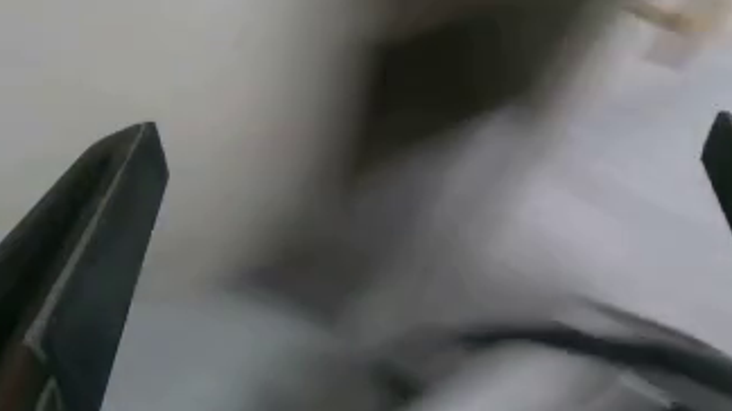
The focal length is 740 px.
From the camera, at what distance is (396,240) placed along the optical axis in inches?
37.86

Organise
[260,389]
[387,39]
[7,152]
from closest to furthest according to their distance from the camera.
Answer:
1. [7,152]
2. [387,39]
3. [260,389]

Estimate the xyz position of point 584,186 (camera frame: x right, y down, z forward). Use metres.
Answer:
(0.314, -0.028, 1.053)

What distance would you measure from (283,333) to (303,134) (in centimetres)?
34.2

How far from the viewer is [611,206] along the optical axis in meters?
1.044

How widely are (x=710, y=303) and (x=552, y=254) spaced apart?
230 mm

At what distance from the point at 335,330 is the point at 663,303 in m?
0.444

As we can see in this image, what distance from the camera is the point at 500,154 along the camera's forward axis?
1052 millimetres

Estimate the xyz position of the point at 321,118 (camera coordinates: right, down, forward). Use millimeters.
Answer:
(-36, -72, 608)

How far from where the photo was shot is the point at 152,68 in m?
0.415

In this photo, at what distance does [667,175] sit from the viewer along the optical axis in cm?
109.4

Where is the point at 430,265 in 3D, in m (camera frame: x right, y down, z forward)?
(0.083, 0.077, 0.954)

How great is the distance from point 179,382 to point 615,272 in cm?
57.9

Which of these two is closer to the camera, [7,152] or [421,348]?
[7,152]

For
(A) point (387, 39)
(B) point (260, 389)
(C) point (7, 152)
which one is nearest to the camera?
(C) point (7, 152)

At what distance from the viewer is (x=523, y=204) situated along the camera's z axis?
40.20 inches

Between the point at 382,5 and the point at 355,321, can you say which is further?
the point at 355,321

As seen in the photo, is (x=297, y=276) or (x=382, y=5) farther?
(x=297, y=276)

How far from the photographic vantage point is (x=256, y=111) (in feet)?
1.743

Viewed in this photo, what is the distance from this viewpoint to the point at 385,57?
1.873 feet

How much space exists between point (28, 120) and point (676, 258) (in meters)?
0.885

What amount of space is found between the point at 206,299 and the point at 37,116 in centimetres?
51.7

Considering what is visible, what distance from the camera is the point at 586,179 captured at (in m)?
1.061
